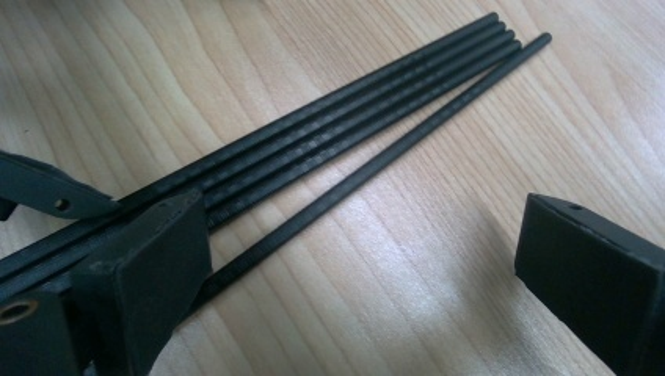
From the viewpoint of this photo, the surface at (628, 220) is 4.2 in away.
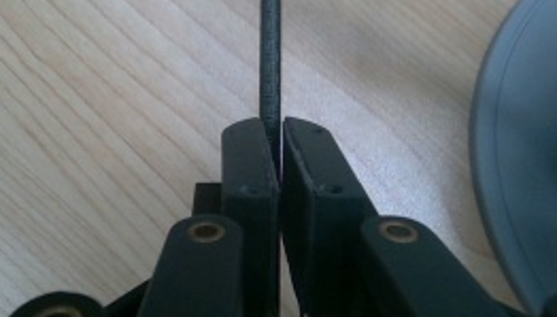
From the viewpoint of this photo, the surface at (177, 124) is 5.7 in away.
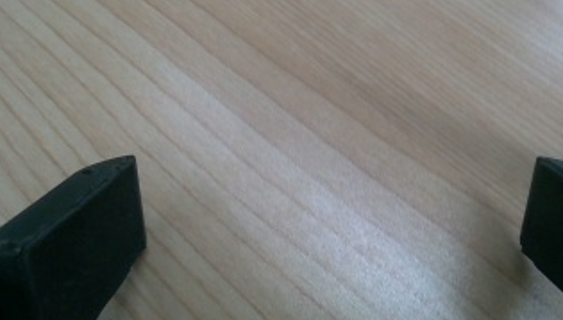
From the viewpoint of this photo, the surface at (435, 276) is 3.7 in away.
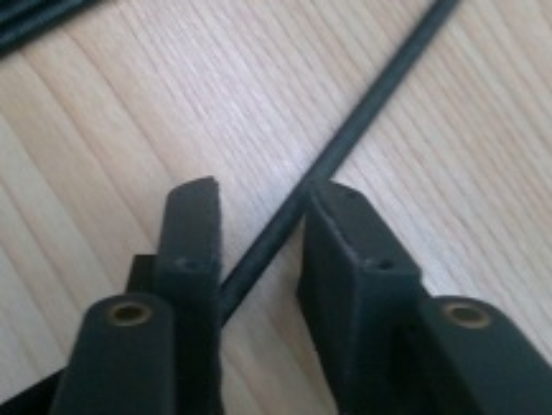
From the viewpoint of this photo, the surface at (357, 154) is 4.7 in away.
